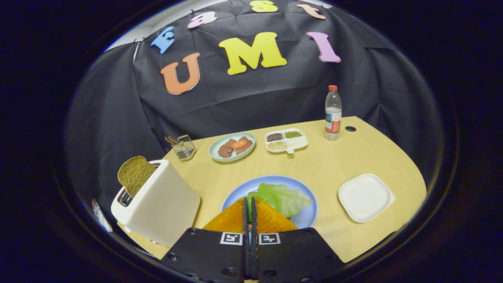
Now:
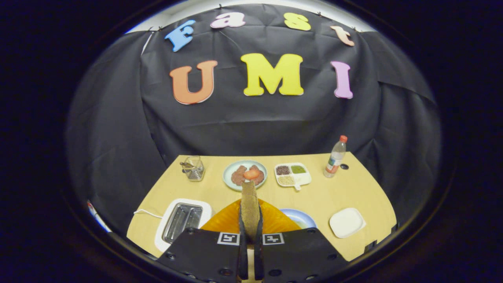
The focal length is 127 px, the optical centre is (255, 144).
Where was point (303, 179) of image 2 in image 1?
[298, 143]
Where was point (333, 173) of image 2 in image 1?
[335, 133]
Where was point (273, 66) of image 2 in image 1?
[250, 45]
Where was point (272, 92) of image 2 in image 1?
[254, 66]
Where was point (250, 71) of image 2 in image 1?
[229, 53]
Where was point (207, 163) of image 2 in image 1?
[200, 143]
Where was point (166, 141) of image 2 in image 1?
[166, 133]
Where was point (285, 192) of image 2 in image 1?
[276, 159]
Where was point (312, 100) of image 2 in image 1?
[298, 67]
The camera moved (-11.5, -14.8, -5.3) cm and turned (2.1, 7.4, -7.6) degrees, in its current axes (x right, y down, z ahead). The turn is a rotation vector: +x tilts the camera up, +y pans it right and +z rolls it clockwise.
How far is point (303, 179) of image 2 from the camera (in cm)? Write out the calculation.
In image 1: (298, 143)
Lens distortion: too large to triangulate
Estimated depth ≈ 51.6 cm
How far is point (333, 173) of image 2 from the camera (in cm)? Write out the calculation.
In image 1: (335, 133)
Lens distortion: too large to triangulate
Estimated depth ≈ 49.9 cm
